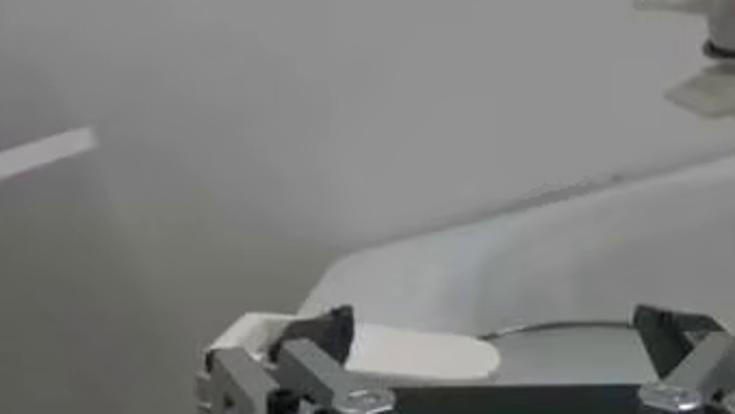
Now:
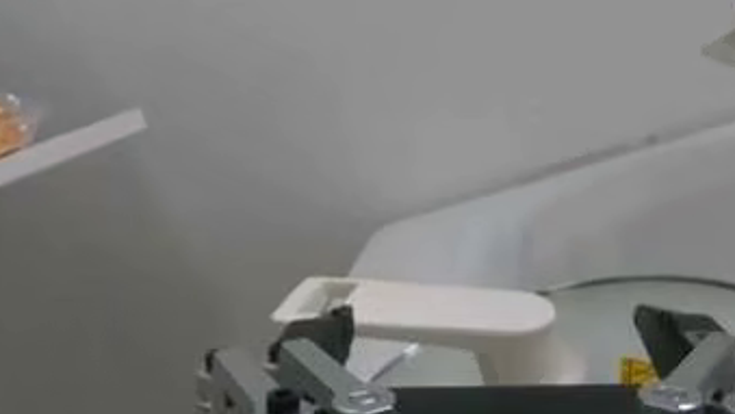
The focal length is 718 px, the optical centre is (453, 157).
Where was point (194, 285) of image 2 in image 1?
[143, 309]
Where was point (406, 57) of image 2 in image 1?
[372, 85]
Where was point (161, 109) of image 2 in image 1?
[119, 127]
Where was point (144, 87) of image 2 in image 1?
[102, 104]
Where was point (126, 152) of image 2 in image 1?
[80, 170]
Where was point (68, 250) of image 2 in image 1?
[13, 268]
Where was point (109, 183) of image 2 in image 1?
[60, 200]
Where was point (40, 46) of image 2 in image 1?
out of view
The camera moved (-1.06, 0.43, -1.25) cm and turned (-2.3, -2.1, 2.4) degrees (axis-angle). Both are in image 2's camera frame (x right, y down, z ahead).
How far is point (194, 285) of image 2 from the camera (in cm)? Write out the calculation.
In image 1: (143, 309)
Lens distortion: small
With the camera's turn undone = (143, 309) rotated by (2.3, 2.1, -2.4) degrees = (182, 289)
Shift in x = 182 - 194 = -12 px
Pixels from centre = 182 - 453 = -271 px
Depth = (focal length · move right - pixels from centre · move ahead) / shift = (718 · (-1.06) - (-271) · (-1.25)) / (-12) = (-761.08 - 338.75) / (-12) = -1099.83 / (-12) = 91.7 cm
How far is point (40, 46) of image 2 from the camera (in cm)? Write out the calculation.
In image 1: out of view, so can't triangulate
Depth ≈ 85.4 cm
